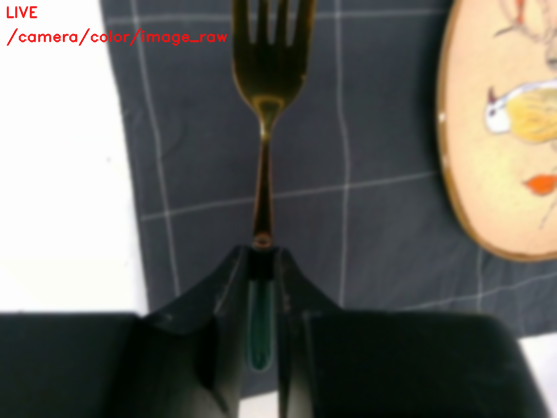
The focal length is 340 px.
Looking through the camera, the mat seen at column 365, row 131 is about 0.183 meters away.
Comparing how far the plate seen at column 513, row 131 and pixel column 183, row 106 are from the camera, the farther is the plate seen at column 513, row 131.
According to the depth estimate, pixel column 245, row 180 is 0.174 meters from the camera.
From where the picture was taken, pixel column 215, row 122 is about 0.164 meters away.
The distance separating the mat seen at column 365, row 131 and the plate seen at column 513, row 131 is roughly 0.096 meters.
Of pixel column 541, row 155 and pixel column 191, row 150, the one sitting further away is pixel column 541, row 155.
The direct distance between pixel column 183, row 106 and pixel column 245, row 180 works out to 0.046 meters.
